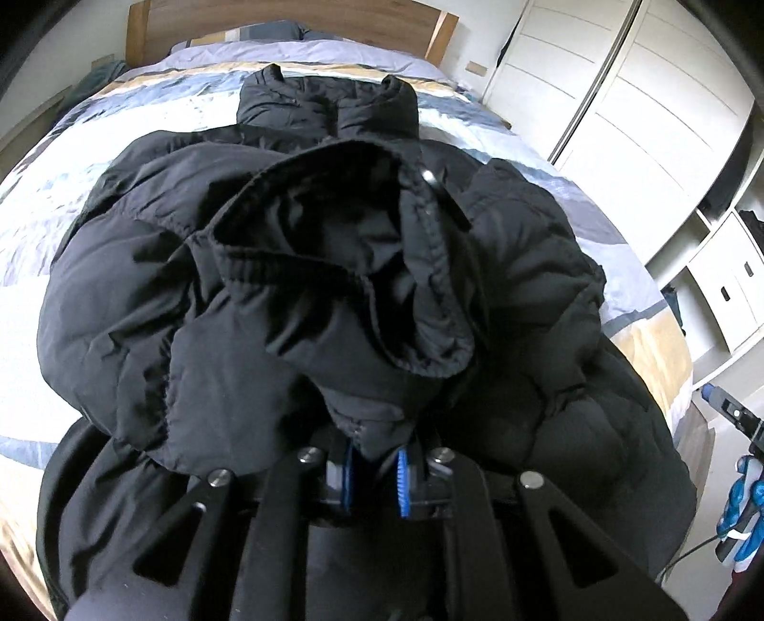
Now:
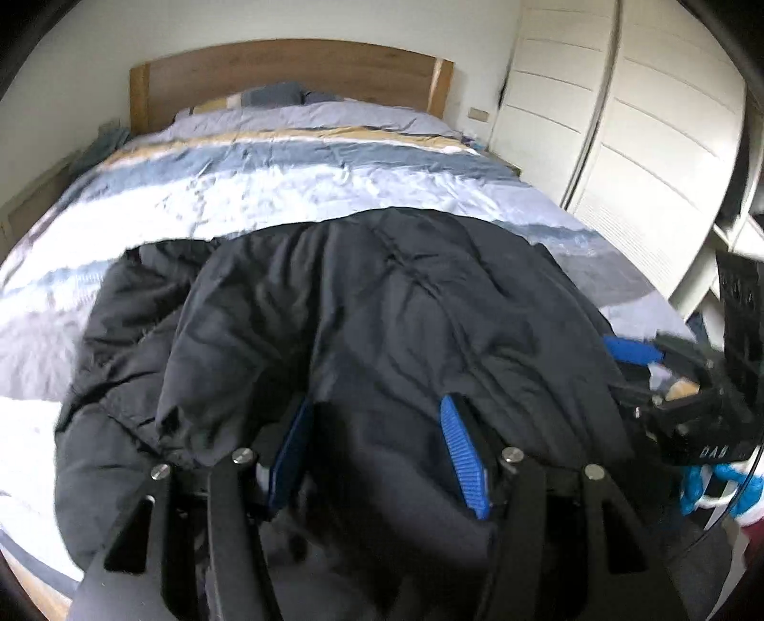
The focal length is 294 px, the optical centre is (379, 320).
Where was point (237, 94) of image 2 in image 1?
[235, 29]
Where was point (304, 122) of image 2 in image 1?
[301, 56]
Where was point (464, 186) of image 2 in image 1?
[449, 123]
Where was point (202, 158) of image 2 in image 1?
[199, 82]
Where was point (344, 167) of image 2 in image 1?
hidden
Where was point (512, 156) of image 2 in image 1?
[504, 111]
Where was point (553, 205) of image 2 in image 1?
[536, 154]
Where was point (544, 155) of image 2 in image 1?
[537, 114]
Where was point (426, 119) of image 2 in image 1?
[422, 64]
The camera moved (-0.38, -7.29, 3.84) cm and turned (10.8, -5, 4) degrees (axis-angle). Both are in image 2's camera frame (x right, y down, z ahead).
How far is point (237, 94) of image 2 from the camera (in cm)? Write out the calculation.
Same point in image 1: (235, 29)
Lens distortion: too large to triangulate
Depth: about 101.3 cm
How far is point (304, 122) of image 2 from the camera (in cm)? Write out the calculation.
Same point in image 1: (301, 56)
Lens distortion: too large to triangulate
Depth: about 101.7 cm
